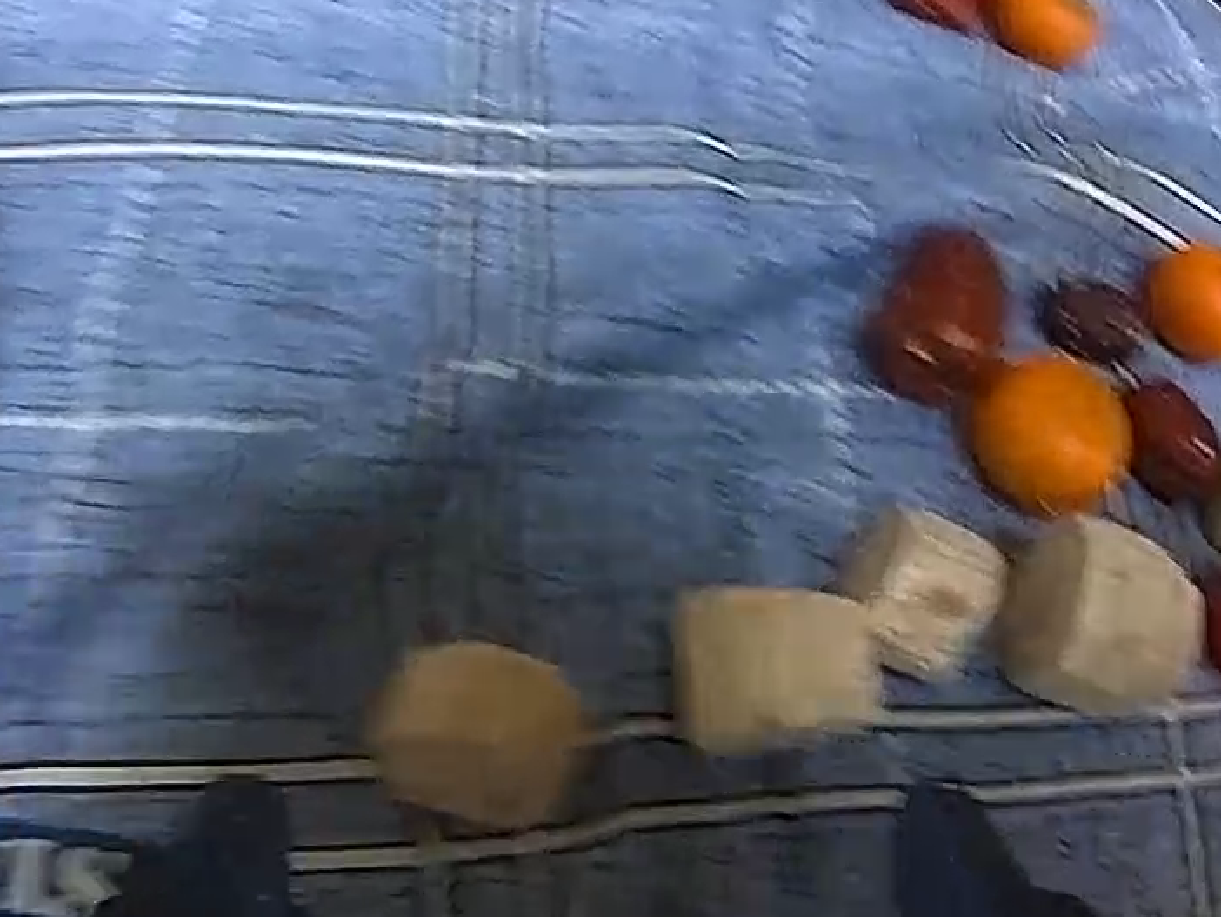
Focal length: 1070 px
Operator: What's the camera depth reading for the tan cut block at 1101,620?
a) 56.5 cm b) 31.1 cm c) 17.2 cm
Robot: c)
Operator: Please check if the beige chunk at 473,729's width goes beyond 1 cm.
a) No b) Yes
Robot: b)
